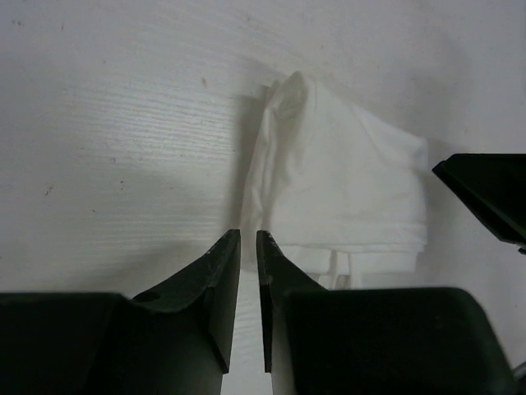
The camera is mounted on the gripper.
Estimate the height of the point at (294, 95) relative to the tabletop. 0.030 m
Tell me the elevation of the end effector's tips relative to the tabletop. 0.035 m
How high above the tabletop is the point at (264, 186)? 0.022 m
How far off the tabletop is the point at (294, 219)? 0.026 m
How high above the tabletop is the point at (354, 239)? 0.023 m
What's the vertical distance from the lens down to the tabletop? 0.162 m
